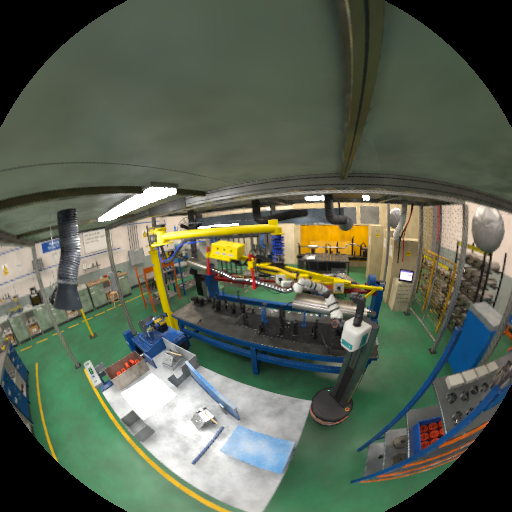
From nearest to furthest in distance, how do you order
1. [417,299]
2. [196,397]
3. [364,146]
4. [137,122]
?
[137,122] → [364,146] → [196,397] → [417,299]

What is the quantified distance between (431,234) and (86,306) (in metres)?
13.38

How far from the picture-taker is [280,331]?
192.9cm

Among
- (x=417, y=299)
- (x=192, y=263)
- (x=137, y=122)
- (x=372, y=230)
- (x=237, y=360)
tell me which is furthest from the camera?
(x=372, y=230)

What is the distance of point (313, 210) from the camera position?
126.59 inches

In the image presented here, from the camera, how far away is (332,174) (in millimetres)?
836

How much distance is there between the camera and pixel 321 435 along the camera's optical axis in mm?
1032

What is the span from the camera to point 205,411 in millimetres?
895

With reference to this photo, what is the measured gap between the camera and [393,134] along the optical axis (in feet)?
0.96

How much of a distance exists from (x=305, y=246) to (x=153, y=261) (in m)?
5.61

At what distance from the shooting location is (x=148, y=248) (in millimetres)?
6389

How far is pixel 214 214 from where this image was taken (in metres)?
9.18

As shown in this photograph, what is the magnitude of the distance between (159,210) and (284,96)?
1625mm

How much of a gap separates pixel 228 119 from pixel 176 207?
48.96 inches

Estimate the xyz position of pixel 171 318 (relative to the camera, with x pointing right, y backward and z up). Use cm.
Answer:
(-171.1, -304.9, -126.5)

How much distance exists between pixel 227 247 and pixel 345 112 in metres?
1.57

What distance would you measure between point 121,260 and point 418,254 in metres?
9.00

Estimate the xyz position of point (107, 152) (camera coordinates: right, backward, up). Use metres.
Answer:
(-0.421, -0.295, 0.293)

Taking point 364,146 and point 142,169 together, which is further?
point 142,169

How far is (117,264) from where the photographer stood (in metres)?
5.05

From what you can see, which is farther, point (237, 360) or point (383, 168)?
point (237, 360)

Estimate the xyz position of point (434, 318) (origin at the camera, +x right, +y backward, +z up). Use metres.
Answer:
(4.121, -2.242, -1.443)

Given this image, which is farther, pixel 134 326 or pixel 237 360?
pixel 134 326
